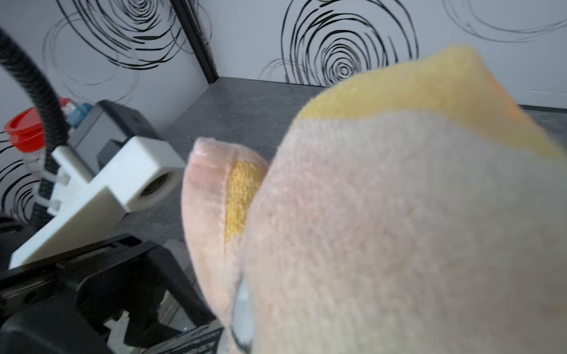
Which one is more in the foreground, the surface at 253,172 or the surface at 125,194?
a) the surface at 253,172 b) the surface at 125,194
a)
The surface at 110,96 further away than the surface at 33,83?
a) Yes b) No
a)
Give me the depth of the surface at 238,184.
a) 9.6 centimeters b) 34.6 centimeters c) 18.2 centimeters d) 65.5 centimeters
a)
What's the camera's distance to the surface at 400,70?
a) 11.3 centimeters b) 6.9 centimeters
b)
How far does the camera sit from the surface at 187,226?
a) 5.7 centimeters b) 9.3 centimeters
b)
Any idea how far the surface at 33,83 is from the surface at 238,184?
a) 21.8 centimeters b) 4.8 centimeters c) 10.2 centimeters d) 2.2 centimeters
c)
